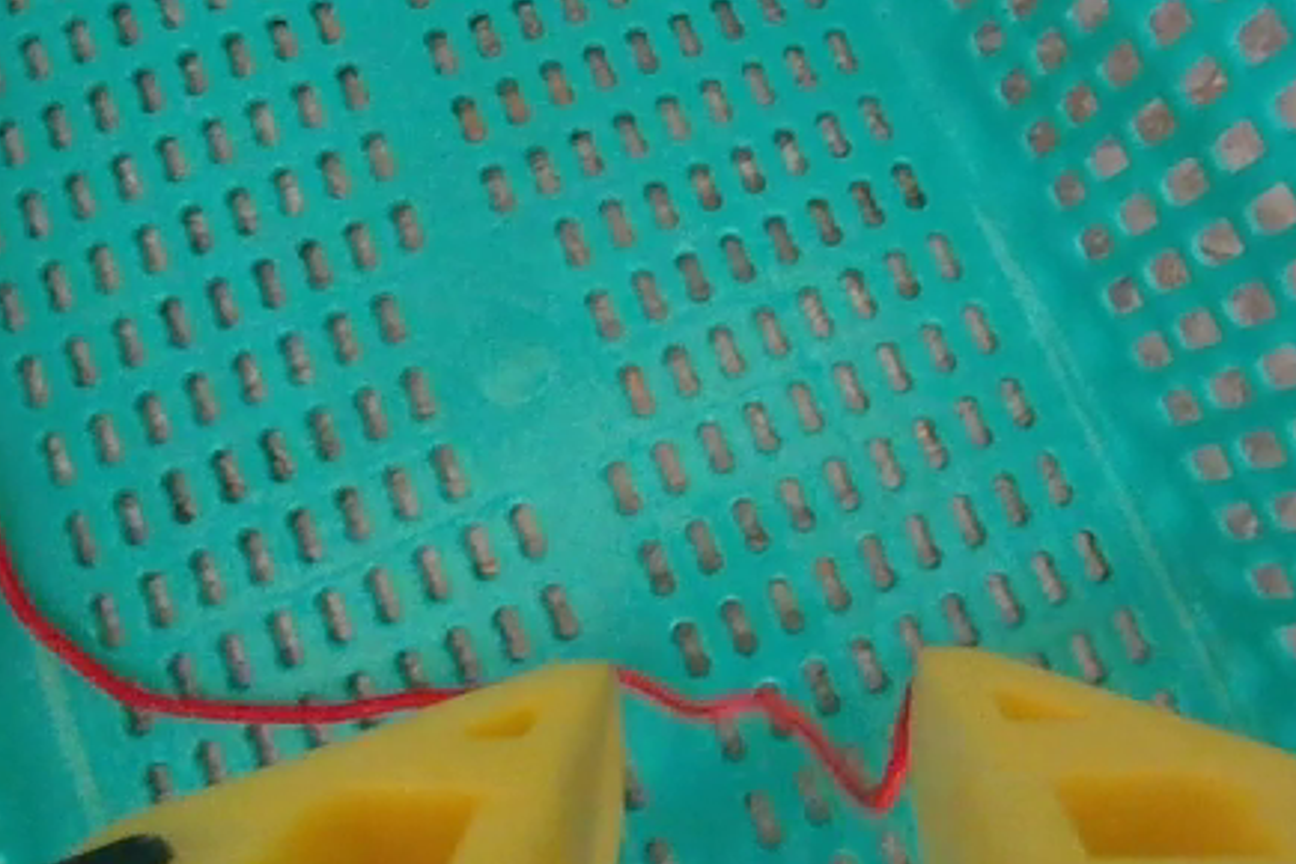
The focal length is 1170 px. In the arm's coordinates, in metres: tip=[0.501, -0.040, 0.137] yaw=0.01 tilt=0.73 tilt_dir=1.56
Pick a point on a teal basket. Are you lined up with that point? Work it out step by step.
Teal basket: pixel (755, 120)
Spot straight below the gripper: (752, 659)
Gap right in the picture ≈ 0.002 m
Gap up in the picture ≈ 0.099 m
Picture right, in the arm's axes = (cos(yaw), sin(yaw)) = (cos(0.01), sin(0.01)) = (1.000, 0.010)
Picture up, in the arm's axes = (-sin(yaw), cos(yaw)) = (-0.010, 1.000)
Move = gap right × picture right + gap up × picture up = 0.002 × (1.000, 0.010) + 0.099 × (-0.010, 1.000) = (0.001, 0.099) m
Target = tip + move = (0.501, -0.040) + (0.001, 0.099) = (0.502, 0.059) m
Length of the move = √(0.001² + 0.099²) = 0.099 m
Lined up (within 0.02 m)? 0.099 ≥ 0.02, so no
